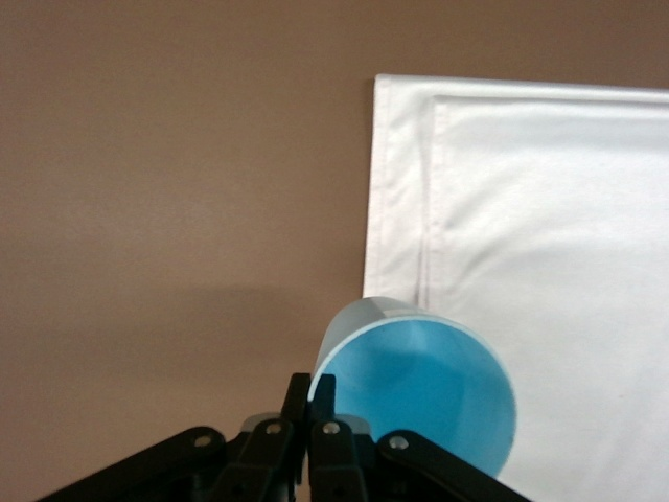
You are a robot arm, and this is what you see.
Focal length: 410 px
distance from camera to the cup @ x=429, y=392?
205 mm
please estimate depth for the surface at x=132, y=264
315 mm
Estimate the real-world distance between the surface at x=631, y=149 and the cup @ x=429, y=392.
268 mm
Estimate depth: the surface at x=183, y=469.
100 mm
